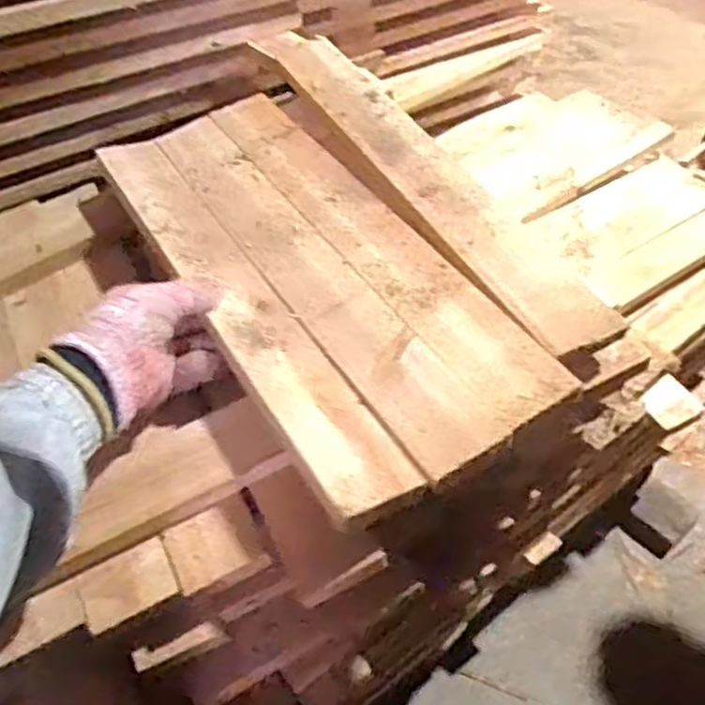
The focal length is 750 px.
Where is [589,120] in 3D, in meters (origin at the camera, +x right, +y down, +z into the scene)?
(0.369, -0.361, 1.163)

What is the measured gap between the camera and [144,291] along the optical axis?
542mm

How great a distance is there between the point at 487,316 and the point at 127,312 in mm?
254

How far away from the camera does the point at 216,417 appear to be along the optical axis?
1.836 feet

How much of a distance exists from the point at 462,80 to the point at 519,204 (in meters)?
0.244

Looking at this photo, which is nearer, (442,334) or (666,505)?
(442,334)

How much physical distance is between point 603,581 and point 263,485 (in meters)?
1.090

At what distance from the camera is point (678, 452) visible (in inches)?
63.64

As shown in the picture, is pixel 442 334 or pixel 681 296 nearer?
pixel 442 334

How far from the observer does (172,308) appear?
0.539 m

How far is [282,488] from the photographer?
53.4 cm

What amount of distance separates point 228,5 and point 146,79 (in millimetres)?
121

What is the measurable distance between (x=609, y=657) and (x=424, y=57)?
104.7 centimetres

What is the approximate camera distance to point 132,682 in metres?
0.603

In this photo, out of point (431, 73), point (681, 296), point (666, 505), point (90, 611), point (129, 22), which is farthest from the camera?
point (666, 505)

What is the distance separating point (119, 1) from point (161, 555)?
0.561 metres

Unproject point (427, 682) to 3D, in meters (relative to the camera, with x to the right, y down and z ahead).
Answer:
(0.130, 0.566, 1.283)

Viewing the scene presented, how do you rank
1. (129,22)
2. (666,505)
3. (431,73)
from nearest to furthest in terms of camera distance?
(129,22)
(431,73)
(666,505)

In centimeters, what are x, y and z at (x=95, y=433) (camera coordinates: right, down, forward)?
(-16.7, 5.3, 48.5)

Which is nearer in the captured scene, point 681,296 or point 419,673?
point 681,296

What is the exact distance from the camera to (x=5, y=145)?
785mm

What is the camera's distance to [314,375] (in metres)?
0.528

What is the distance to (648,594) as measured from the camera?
55.27 inches
